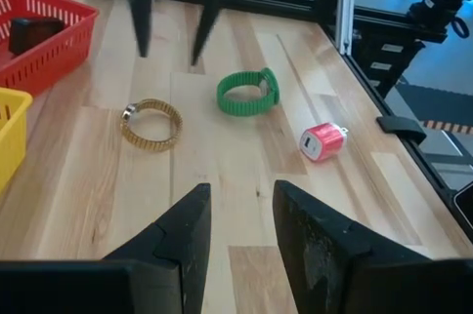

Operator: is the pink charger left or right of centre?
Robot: right
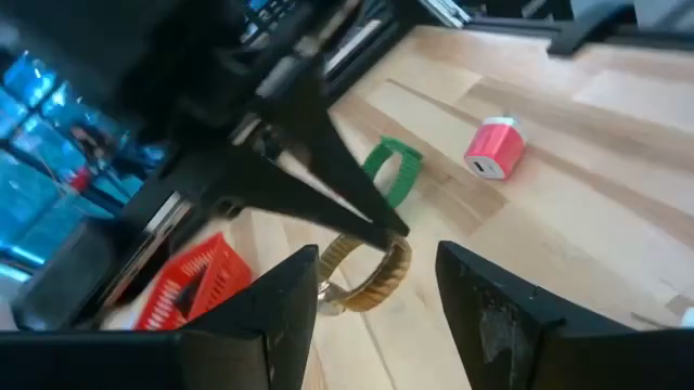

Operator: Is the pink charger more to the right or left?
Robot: right
